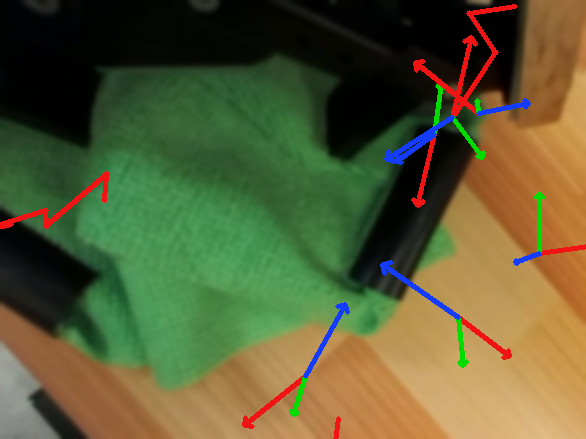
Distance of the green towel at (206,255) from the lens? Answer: Roughly 131 millimetres.
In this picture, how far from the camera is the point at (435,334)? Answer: Approximately 162 millimetres.
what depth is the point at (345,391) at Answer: It's about 159 millimetres away.
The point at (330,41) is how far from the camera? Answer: I'd say 83 millimetres.
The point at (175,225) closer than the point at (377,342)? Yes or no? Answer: Yes.
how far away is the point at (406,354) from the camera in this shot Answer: 161 millimetres, roughly.
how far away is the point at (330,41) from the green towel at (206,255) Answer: Roughly 72 millimetres in a straight line.
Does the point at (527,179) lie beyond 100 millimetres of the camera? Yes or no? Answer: Yes.
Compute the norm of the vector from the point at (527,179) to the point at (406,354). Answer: About 80 millimetres, straight-line.
